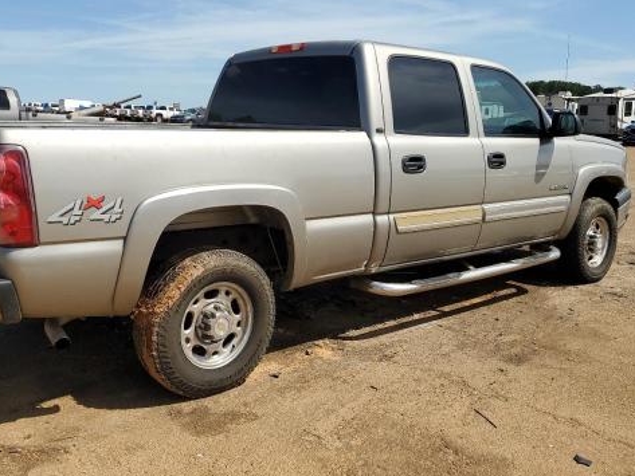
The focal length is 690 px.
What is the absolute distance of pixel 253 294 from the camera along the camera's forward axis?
370 cm

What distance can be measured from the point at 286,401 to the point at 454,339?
5.02 feet

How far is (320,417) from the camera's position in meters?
3.45

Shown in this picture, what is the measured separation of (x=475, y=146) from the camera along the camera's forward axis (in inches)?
189

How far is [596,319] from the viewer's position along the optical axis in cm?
524

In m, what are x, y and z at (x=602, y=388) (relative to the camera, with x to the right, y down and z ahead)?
(1.57, 0.83, 3.96)

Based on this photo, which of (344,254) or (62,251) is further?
(344,254)

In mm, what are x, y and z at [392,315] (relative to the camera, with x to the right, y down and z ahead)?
(551, 573, 5169)

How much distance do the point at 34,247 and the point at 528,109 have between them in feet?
13.0

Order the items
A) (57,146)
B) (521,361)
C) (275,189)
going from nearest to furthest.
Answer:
(57,146)
(275,189)
(521,361)

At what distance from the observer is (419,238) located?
14.6 feet

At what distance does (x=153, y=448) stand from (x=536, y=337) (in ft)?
9.27

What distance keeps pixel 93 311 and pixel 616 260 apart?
590cm

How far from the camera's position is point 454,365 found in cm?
424

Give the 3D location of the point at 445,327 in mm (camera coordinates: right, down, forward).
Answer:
(894, 632, 4959)

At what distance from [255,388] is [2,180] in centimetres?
174

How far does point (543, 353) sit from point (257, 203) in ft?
7.16

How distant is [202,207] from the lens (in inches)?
132

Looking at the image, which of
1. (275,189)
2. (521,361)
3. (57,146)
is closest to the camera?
(57,146)

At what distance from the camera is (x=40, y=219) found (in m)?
2.89

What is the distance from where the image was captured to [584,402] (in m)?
3.76

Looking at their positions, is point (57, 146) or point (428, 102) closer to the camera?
point (57, 146)

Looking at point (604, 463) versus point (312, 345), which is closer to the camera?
point (604, 463)
